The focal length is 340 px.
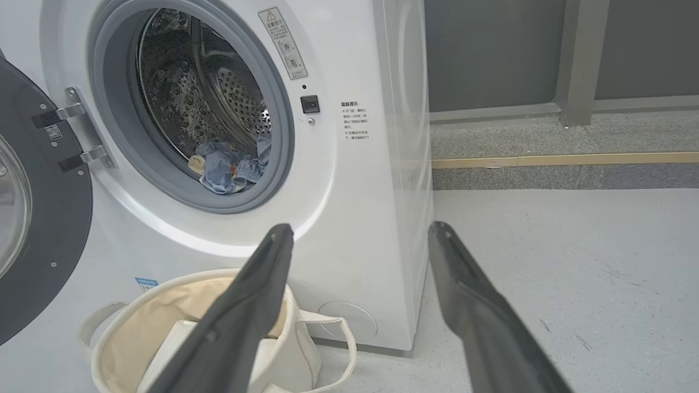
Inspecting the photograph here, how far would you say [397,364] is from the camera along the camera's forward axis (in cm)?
62.5

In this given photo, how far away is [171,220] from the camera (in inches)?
25.18

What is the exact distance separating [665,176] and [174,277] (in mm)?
1291

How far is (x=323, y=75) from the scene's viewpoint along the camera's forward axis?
0.395 m

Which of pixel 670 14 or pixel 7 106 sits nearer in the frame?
pixel 7 106

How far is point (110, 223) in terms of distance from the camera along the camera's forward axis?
671 millimetres

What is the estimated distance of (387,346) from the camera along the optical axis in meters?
0.608

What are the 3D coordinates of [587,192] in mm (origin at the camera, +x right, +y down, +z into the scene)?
(716, -13, 988)

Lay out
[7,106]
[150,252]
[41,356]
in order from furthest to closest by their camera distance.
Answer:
[41,356]
[150,252]
[7,106]

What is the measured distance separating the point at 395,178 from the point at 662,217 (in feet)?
2.768

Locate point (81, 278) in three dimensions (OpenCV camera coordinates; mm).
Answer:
(-823, 254, 1056)

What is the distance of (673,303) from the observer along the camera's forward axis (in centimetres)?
62.4

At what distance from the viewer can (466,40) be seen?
3.886 ft

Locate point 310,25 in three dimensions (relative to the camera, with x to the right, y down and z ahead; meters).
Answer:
(-0.044, -0.190, 0.370)

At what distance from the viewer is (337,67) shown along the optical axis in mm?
385

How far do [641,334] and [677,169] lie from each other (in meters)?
0.597

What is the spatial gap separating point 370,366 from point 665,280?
2.083ft

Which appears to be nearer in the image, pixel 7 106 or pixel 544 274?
pixel 7 106

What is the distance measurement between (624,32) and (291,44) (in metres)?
1.194

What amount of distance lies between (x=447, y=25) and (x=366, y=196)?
995 millimetres

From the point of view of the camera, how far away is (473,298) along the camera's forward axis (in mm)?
75

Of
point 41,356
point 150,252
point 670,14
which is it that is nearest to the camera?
point 150,252

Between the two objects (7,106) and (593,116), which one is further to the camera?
(593,116)
